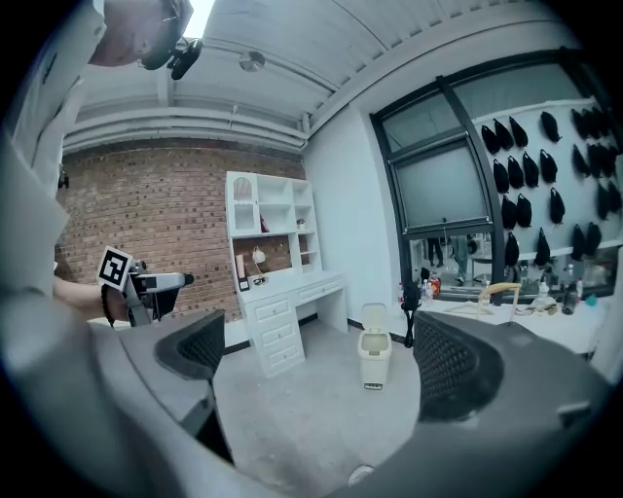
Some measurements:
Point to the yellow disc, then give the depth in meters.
can't see any yellow disc
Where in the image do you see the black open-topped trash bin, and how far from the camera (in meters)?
not in the image
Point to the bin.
x=374, y=358
